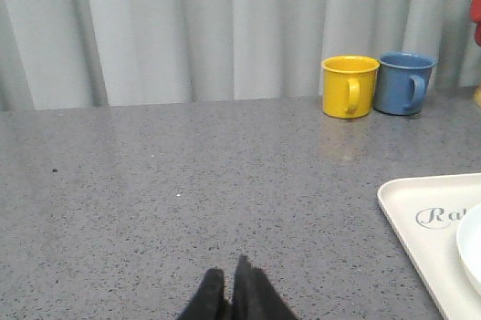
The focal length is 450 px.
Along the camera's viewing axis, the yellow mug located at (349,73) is 22.9 inches out.
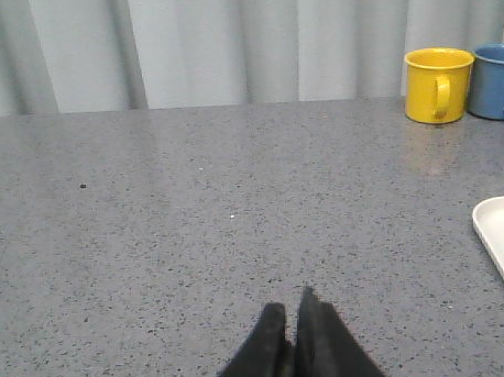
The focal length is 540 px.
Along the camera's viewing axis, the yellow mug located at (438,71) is 23.0 inches out.
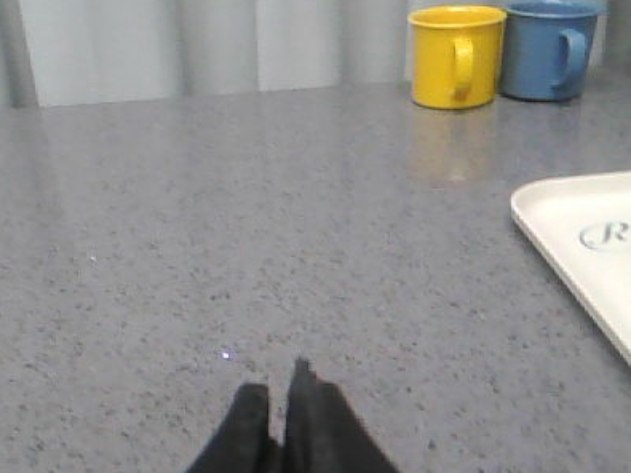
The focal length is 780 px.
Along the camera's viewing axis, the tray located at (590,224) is 16.5 inches out.
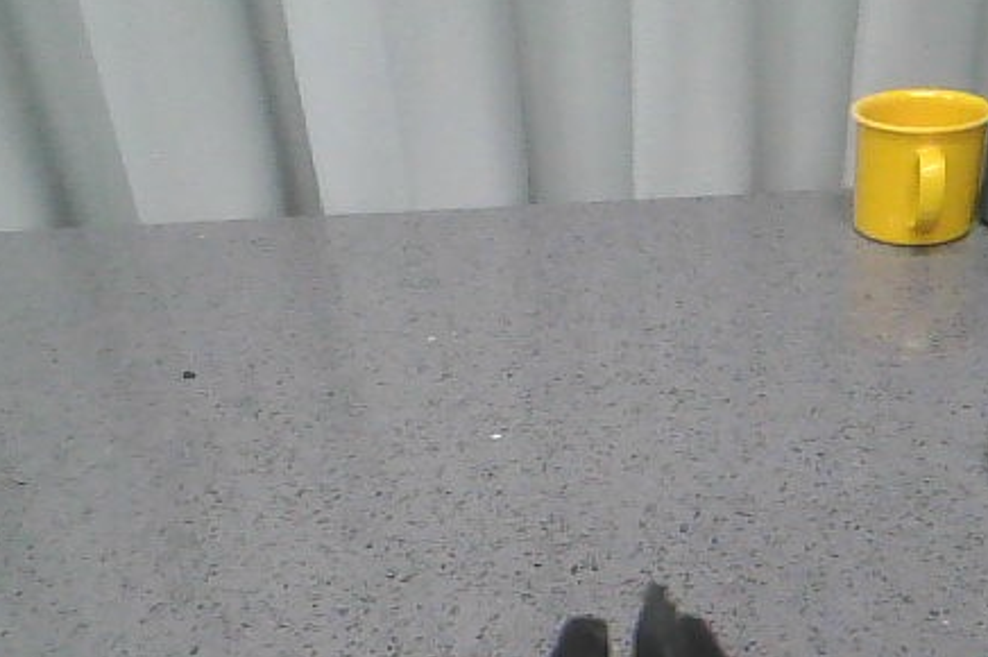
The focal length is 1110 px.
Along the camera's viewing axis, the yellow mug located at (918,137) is 23.0 inches out.
